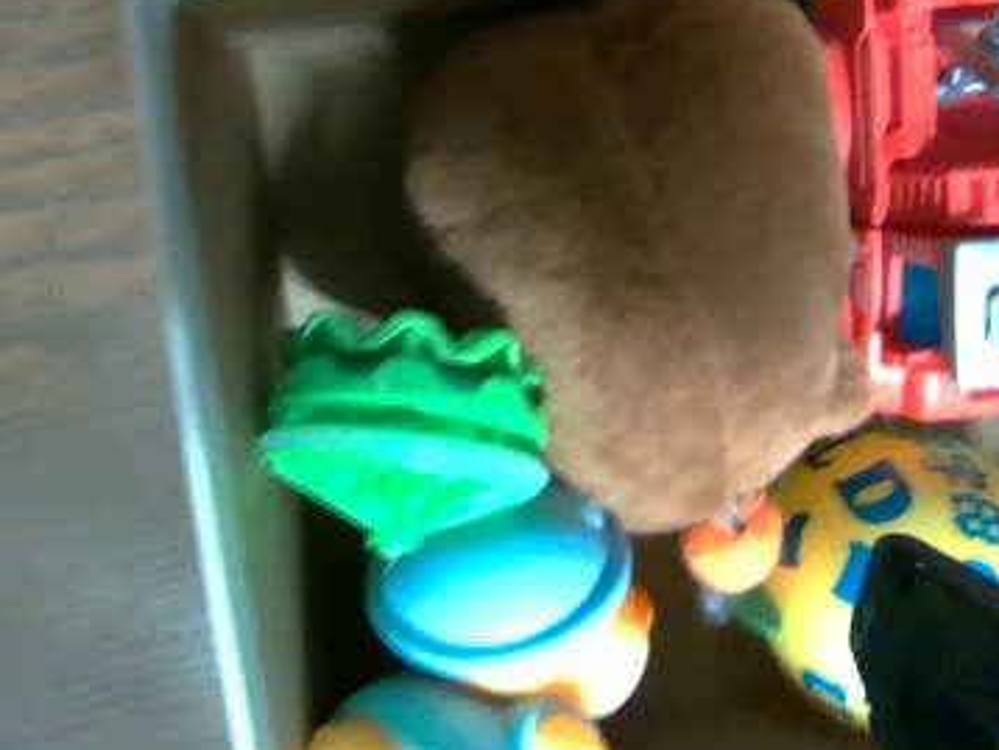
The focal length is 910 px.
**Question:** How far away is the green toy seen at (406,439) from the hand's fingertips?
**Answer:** Around 4.8 centimetres, I'd say.

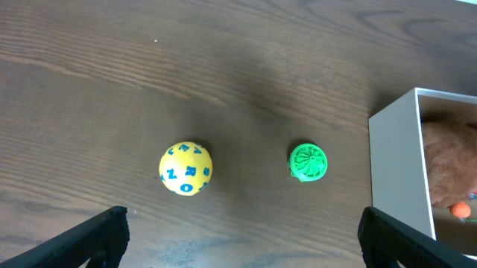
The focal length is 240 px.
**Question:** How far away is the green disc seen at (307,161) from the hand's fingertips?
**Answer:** Around 24.8 centimetres, I'd say.

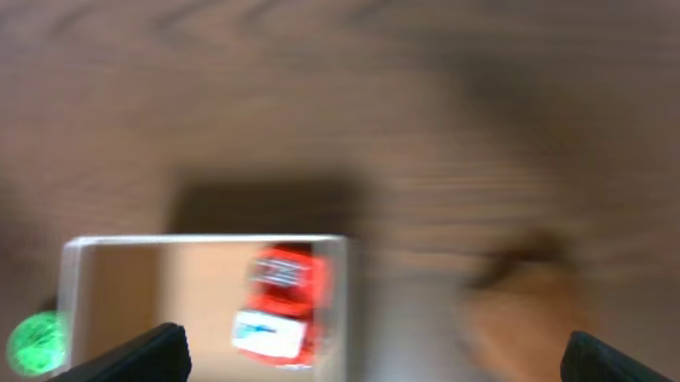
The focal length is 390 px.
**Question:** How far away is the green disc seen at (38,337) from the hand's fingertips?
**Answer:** Around 38.9 centimetres, I'd say.

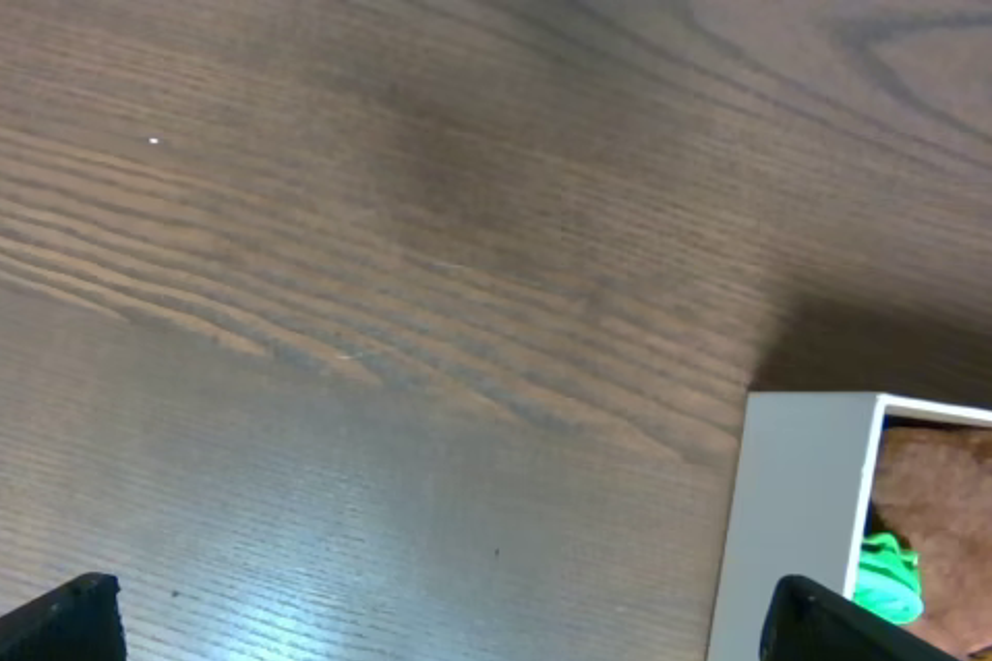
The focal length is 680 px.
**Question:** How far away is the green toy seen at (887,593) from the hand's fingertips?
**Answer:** Around 27.0 centimetres, I'd say.

